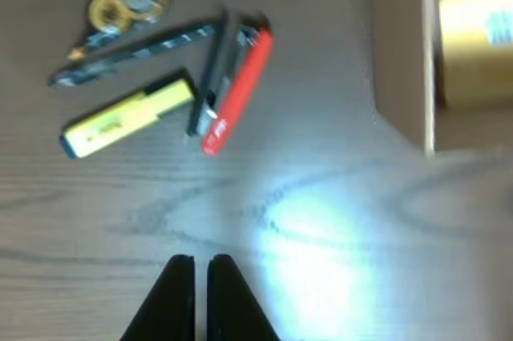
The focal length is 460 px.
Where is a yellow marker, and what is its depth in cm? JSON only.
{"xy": [135, 112], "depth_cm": 36.0}
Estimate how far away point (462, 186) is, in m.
0.367
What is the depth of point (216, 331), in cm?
6.5
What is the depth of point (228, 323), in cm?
6.5
